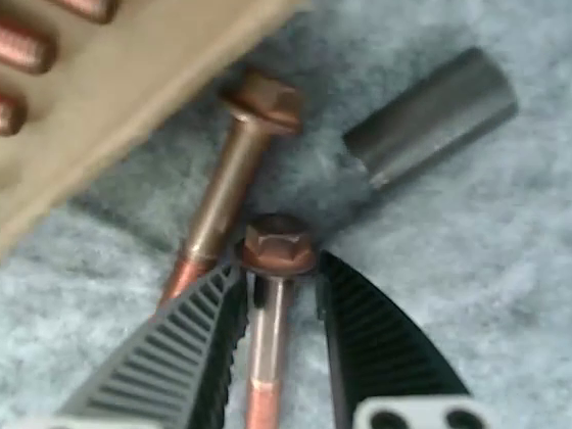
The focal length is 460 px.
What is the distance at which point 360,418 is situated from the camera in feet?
0.24

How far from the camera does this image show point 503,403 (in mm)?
137

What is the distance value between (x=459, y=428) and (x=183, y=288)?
7.5 cm

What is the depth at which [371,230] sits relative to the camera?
0.12 m

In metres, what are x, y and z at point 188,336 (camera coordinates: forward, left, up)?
(0.097, 0.020, -0.026)

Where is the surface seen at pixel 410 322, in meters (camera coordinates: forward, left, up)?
(0.099, -0.027, -0.023)

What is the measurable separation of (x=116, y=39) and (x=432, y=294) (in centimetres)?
10.4

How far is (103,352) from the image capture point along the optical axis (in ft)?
0.46

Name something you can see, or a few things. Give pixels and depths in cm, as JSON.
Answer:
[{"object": "copper bolt", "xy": [269, 361], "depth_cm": 12.5}, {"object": "loose dark sleeve", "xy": [427, 115], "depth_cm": 10.1}]

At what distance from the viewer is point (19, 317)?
136 mm

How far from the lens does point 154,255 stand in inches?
5.04

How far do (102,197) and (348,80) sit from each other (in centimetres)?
7.1

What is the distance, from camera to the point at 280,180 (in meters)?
0.12

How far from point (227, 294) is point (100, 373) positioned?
3.2 cm

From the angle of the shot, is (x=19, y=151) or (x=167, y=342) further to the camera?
(x=19, y=151)

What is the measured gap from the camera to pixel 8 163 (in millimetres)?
121

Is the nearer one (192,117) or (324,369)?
(192,117)

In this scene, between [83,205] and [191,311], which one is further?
[83,205]
